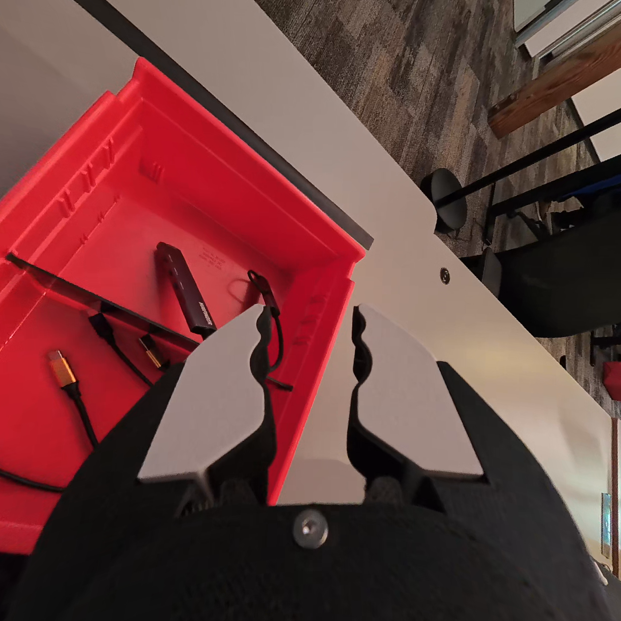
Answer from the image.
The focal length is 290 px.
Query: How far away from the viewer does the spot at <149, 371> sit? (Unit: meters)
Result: 0.260m
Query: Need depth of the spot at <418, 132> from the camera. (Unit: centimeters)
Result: 182.1cm
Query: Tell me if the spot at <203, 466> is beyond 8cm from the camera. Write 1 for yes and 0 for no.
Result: 0
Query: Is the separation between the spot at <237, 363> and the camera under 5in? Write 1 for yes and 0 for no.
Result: 1
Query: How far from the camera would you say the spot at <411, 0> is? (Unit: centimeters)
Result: 196.0cm
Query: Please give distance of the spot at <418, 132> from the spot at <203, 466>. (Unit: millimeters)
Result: 2182mm
